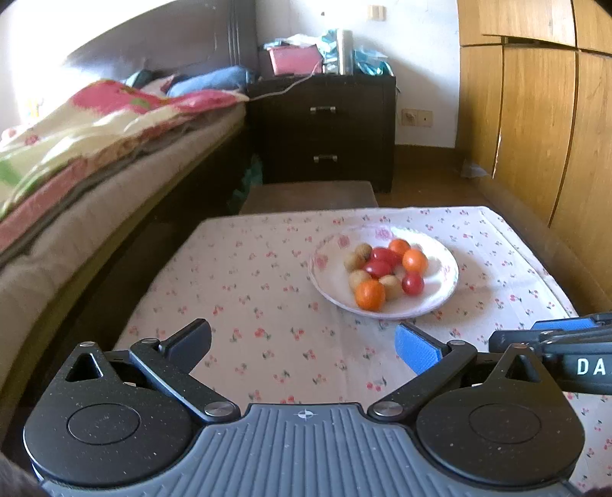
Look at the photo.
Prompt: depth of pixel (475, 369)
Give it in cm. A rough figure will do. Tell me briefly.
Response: From where the picture was taken, pixel (475, 369) is about 8 centimeters away.

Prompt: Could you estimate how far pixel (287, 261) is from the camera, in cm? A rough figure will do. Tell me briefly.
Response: The estimated depth of pixel (287, 261) from the camera is 41 centimeters.

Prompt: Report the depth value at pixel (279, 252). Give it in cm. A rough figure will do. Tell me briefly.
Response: The estimated depth of pixel (279, 252) from the camera is 43 centimeters.

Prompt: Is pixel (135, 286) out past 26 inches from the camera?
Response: No.

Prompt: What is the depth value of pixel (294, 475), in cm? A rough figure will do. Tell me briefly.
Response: Pixel (294, 475) appears at a camera distance of 4 centimeters.

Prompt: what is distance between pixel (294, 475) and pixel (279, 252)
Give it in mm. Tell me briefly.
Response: Measured in 3D, the distance from pixel (294, 475) to pixel (279, 252) is 392 millimeters.

